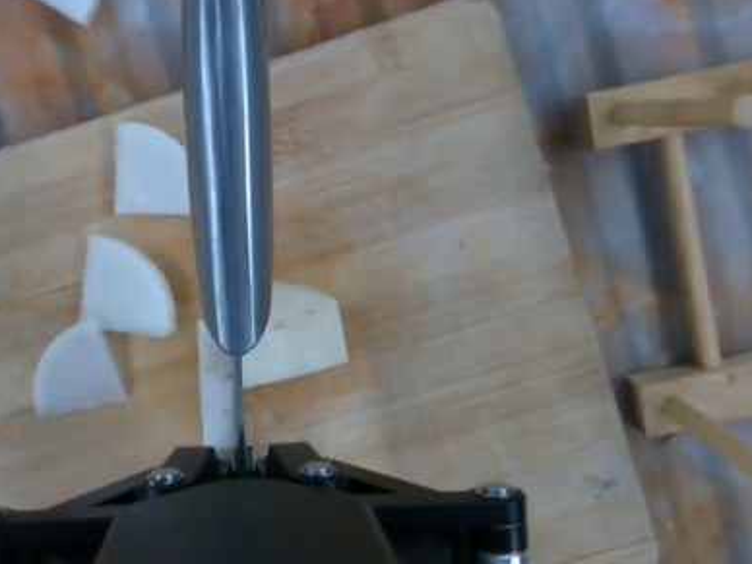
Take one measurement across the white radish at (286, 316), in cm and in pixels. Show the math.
Physical size ~ 3.7 cm
Endpoints: (279, 281), (298, 376)
Size in pixels = sqrt((298 - 279)**2 + (376 - 281)**2) = 97 px
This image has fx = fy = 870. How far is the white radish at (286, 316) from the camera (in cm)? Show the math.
Distance from the camera = focal length * physical size / size in pixels = 870 * 3.7 / 97 = 33.2 cm
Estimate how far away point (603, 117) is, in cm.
33.0
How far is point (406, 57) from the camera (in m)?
0.330
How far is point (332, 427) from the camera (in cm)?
34.2
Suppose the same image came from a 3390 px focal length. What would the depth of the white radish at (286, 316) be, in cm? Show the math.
Distance from the camera = focal length * physical size / size in pixels = 3390 * 3.7 / 97 = 129.3 cm
